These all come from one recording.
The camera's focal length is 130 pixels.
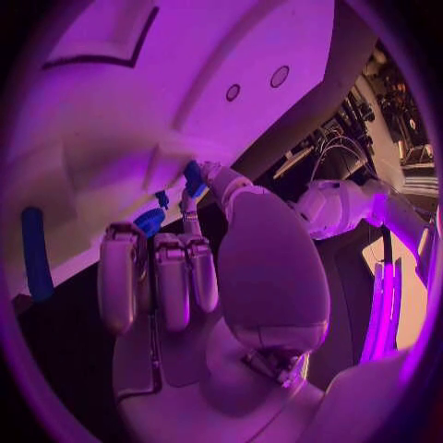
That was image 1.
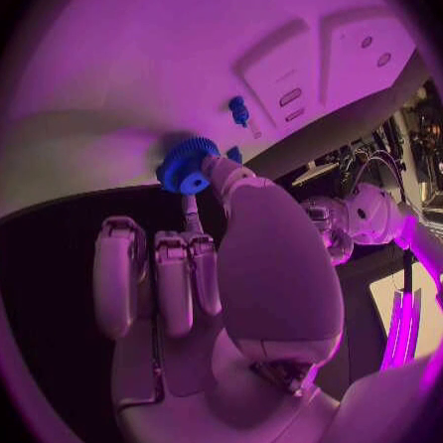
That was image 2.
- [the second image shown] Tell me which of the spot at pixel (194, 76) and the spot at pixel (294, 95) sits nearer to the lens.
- The spot at pixel (194, 76)
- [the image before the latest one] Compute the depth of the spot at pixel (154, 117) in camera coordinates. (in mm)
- 62 mm
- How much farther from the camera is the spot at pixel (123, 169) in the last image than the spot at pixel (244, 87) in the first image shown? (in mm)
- 42 mm
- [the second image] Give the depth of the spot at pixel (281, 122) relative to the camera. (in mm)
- 136 mm
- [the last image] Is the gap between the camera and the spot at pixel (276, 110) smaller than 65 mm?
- No
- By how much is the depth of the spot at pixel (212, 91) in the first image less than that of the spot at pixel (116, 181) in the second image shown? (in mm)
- 61 mm
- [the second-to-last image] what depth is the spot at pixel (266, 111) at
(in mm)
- 123 mm
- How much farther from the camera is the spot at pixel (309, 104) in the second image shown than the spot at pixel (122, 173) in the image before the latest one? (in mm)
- 34 mm
